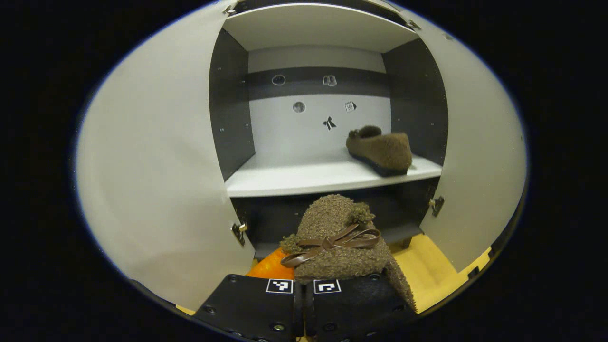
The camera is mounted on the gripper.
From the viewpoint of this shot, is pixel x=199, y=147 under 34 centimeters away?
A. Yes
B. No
A. Yes
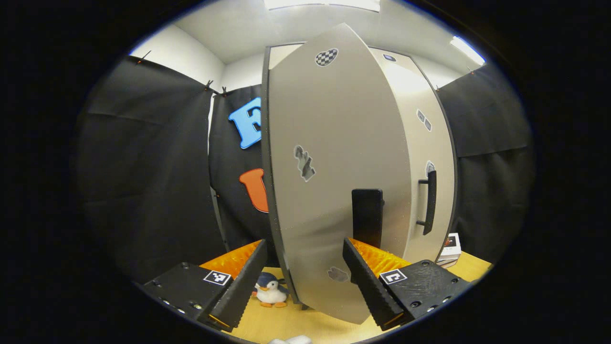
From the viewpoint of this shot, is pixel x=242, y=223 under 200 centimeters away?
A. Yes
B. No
A. Yes
